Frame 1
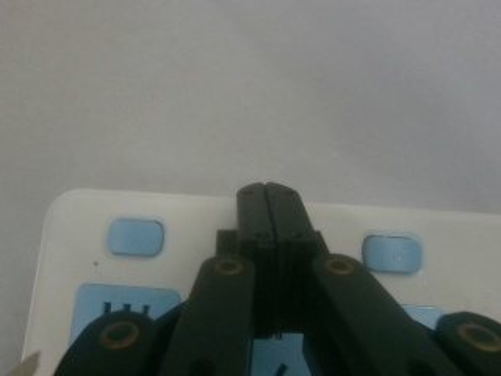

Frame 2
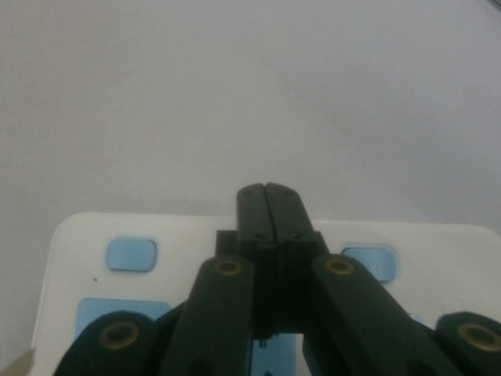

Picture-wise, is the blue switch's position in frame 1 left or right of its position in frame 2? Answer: right
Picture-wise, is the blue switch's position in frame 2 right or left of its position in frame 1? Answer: left
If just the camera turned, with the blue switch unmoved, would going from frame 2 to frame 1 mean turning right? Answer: no
